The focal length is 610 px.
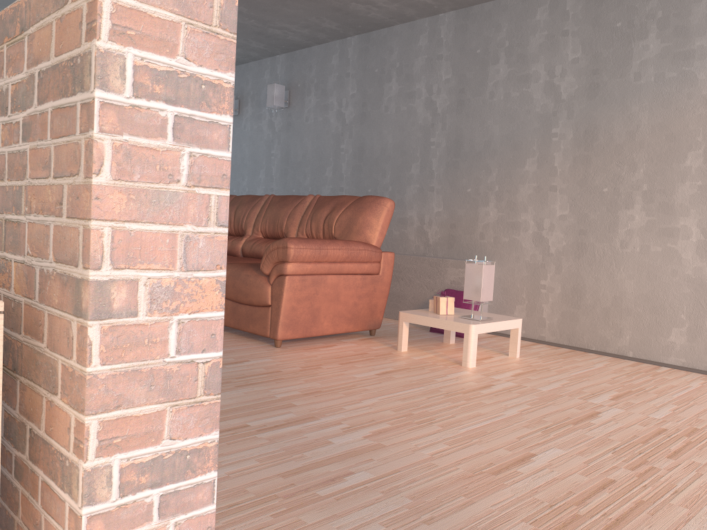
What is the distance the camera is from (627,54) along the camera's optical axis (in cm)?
386

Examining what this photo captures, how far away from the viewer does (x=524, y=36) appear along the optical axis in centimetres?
436

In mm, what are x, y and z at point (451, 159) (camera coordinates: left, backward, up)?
(-768, -4814, 828)

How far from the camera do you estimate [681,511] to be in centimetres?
170

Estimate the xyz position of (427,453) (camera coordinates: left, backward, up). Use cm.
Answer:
(-24, -203, -63)

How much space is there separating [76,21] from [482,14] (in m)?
4.35

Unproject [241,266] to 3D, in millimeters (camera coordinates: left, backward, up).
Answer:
(711, -3907, -7)

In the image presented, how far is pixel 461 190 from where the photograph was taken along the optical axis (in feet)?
15.6

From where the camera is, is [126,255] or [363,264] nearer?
[126,255]

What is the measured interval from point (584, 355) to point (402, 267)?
1.59m

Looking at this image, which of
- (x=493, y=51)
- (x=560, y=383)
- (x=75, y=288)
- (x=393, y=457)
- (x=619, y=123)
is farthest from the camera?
(x=493, y=51)

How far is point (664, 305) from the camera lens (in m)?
3.71

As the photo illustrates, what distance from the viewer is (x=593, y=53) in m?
4.01

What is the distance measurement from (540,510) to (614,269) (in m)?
2.63

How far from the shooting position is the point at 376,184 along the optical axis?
538 centimetres

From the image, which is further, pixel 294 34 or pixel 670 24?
pixel 294 34

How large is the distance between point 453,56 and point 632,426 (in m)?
3.29

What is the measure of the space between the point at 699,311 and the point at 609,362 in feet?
1.91

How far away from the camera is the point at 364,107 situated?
548cm

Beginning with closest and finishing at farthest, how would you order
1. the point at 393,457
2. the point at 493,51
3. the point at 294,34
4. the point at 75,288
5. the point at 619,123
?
the point at 75,288
the point at 393,457
the point at 619,123
the point at 493,51
the point at 294,34

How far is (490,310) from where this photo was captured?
4.57 m

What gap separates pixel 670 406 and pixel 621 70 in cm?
219

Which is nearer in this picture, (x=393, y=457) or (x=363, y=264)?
(x=393, y=457)
